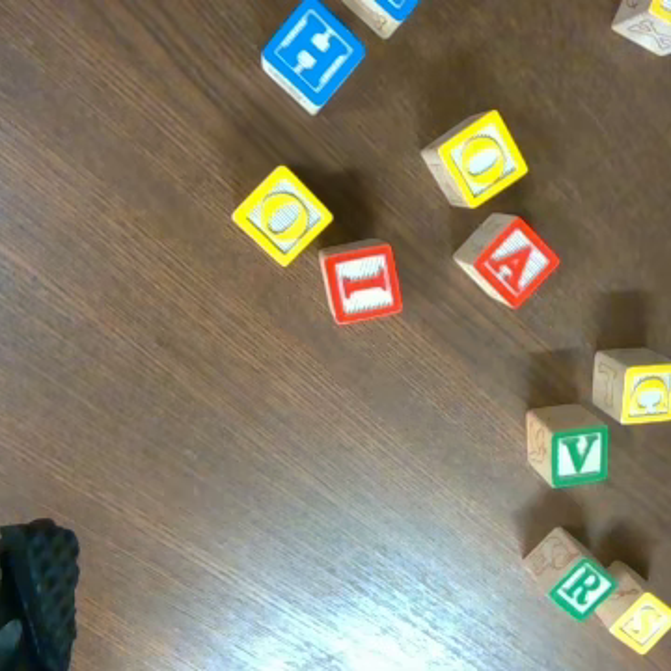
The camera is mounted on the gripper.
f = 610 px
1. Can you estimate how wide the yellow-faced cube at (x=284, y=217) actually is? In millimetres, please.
roughly 30 millimetres
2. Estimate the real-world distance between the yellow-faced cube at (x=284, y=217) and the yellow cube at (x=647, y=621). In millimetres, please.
Roughly 290 millimetres in a straight line.
